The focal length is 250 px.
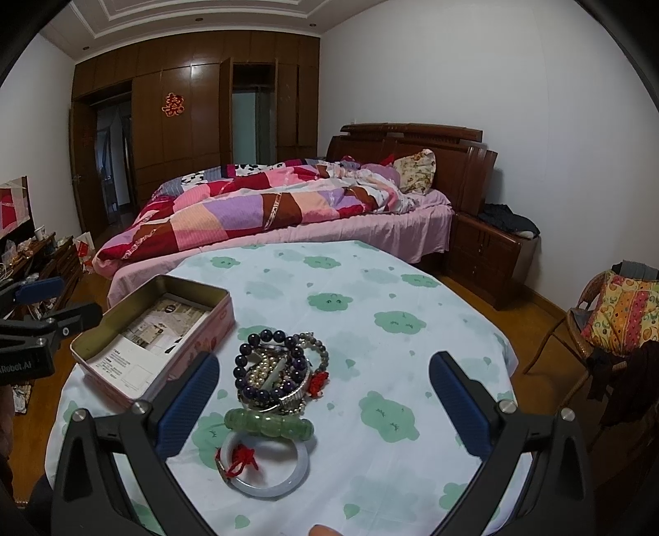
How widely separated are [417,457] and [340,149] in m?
2.973

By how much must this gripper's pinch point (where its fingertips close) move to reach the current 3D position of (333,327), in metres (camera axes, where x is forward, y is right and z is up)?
(0.200, 0.014, -0.024)

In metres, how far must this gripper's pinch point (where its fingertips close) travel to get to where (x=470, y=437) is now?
0.085

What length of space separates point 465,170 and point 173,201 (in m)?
1.838

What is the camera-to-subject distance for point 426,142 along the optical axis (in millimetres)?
1667

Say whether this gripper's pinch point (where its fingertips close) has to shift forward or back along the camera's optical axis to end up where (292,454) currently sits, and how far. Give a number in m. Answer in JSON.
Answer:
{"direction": "forward", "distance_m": 0.051}

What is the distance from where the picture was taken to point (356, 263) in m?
0.473

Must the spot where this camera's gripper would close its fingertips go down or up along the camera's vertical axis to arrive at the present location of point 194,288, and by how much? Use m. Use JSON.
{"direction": "up", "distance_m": 0.026}

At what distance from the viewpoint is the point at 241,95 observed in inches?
122.16

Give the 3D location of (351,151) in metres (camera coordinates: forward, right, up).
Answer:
(2.450, 0.322, 1.394)

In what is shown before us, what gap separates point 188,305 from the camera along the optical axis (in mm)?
352

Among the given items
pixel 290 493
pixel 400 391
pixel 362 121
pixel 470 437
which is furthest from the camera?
pixel 362 121

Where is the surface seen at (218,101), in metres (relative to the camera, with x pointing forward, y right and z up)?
(2.466, -1.333, 2.339)

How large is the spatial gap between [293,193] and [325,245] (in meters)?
0.746

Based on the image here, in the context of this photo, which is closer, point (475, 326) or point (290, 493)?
point (290, 493)

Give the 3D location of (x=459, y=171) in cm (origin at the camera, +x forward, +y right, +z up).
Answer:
(144.0, 95.6, 75.8)

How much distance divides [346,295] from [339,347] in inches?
4.34

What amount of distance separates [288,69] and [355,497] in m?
3.970

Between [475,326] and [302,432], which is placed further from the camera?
[475,326]

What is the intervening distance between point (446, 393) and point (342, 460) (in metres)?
0.141

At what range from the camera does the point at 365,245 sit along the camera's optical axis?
21.33 inches

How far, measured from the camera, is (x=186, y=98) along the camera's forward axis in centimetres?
221.8

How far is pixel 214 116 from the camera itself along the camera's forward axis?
100.36 inches

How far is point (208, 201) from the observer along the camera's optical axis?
0.998 metres

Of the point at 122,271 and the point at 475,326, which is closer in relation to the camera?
the point at 475,326

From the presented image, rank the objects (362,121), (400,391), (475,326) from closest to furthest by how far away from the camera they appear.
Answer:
(400,391)
(475,326)
(362,121)

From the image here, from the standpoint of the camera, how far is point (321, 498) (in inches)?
5.58
